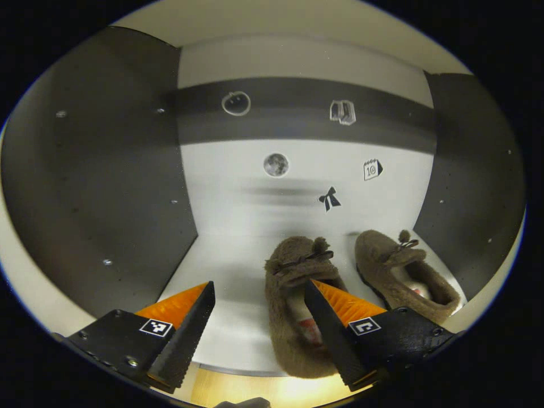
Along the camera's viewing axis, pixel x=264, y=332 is 5.9 inches out.
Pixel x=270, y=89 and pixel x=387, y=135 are 8.1 inches apart.
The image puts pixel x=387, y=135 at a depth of 9.5 inches.
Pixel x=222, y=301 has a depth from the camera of 7.6 inches.
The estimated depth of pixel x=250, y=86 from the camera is 8.3 inches.
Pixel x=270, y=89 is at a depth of 8.4 inches.
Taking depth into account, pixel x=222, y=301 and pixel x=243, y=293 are 1.2 inches apart.
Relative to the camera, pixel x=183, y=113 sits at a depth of 8.7 inches.
